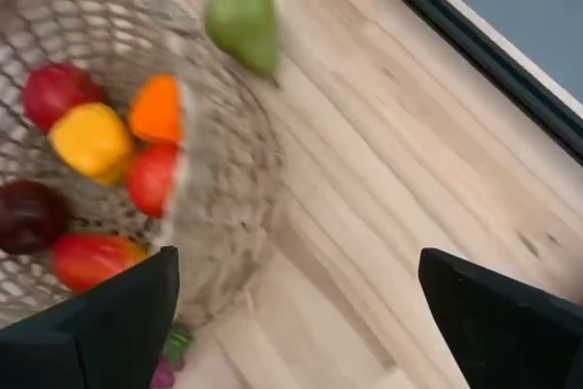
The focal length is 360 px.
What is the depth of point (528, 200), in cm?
33.2
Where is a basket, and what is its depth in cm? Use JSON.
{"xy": [129, 39], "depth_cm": 38.5}
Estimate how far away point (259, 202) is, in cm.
38.1
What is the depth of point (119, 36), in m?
0.39
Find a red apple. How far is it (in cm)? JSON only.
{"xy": [60, 88], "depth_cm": 37.9}
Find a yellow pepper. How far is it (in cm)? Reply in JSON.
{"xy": [90, 135], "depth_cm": 36.4}
